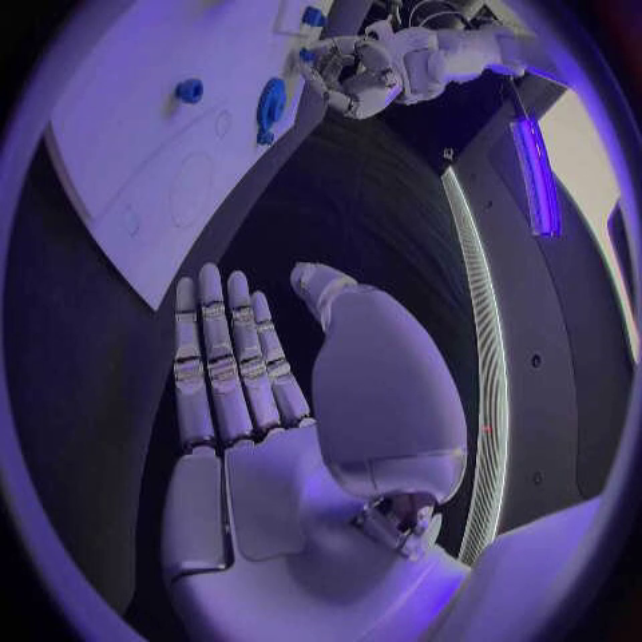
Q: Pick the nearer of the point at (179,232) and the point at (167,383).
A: The point at (179,232).
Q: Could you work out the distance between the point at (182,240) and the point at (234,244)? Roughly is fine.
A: 16 centimetres.
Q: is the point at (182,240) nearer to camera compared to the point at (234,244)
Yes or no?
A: Yes.
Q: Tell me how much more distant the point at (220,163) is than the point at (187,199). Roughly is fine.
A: 2 centimetres.
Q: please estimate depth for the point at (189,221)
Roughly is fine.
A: 15 centimetres.
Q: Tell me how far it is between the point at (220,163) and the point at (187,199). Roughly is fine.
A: 5 centimetres.
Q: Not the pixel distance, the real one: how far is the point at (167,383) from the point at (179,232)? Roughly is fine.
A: 18 centimetres.
